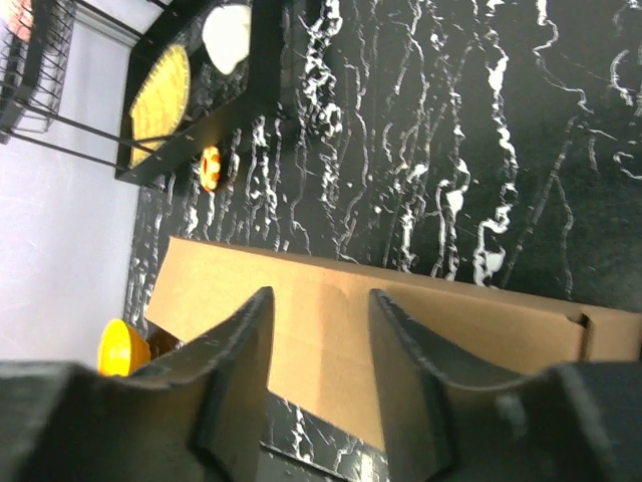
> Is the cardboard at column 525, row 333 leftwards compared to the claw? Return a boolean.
False
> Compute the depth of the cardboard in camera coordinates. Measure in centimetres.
12 cm.
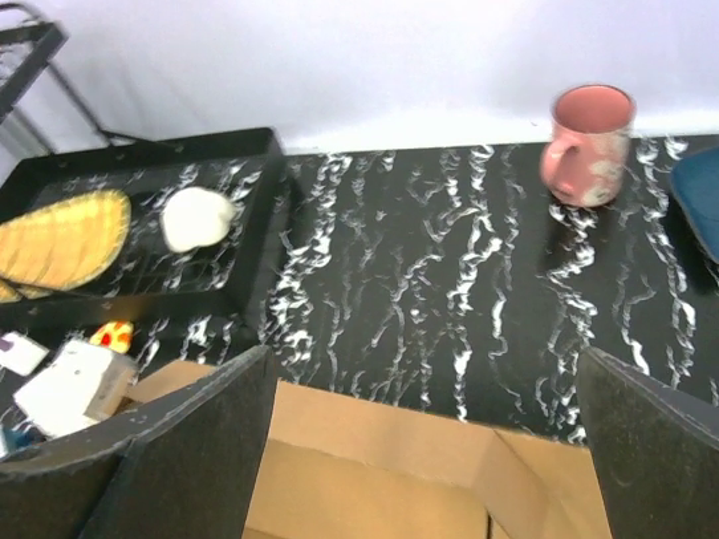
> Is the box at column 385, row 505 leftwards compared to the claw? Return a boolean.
True
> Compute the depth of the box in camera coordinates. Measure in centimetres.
42 cm.
